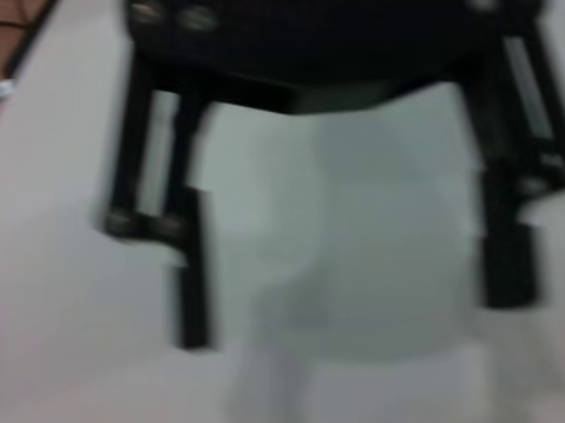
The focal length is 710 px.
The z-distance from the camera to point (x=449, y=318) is 25 centimetres.
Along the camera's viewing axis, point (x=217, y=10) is 15 centimetres out.
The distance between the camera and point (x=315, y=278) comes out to 26 centimetres.
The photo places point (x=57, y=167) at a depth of 30 centimetres.
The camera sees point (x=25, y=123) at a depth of 31 centimetres.
